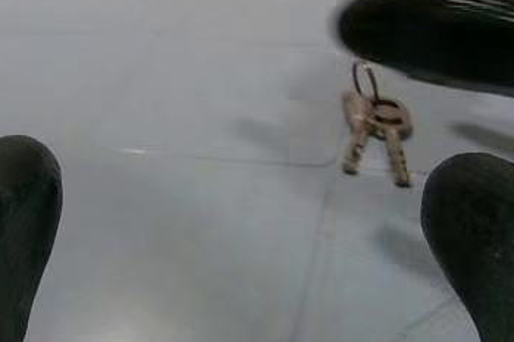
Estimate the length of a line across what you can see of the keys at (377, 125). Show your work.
True span ≈ 2.5 cm
Edge pixels: (348, 125), (413, 125)
Span in pixels = 413 − 348 = 65 px
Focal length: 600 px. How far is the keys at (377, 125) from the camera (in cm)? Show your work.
Depth = focal length × true span ÷ span in pixels = 600 × 2.5 ÷ 65 = 23.1 cm
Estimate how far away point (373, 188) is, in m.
0.21
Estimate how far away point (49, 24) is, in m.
0.36
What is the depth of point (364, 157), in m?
0.23
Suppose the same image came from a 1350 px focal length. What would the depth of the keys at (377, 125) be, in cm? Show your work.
Depth = focal length × true span ÷ span in pixels = 1350 × 2.5 ÷ 65 = 51.9 cm
